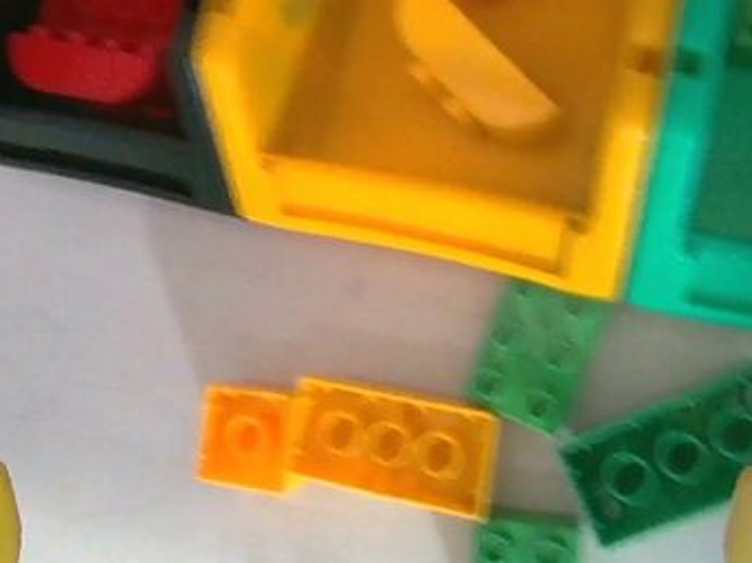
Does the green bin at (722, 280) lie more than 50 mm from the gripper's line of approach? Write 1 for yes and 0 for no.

1

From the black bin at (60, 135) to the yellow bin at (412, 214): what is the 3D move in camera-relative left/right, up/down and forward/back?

right 119 mm, down 26 mm, back 43 mm

